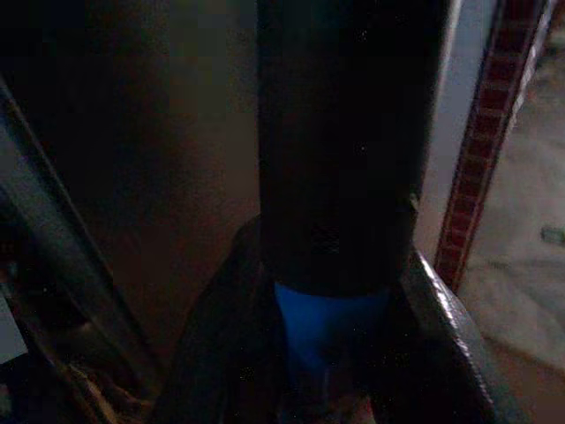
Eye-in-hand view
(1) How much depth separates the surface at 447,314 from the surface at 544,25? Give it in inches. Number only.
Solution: 20.5
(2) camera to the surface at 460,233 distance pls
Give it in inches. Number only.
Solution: 33.4
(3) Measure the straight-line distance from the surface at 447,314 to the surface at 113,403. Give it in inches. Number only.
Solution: 38.0
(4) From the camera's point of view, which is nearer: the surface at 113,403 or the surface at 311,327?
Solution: surface at 311,327
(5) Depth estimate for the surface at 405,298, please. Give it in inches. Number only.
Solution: 2.5
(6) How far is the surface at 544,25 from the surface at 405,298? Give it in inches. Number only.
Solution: 28.4
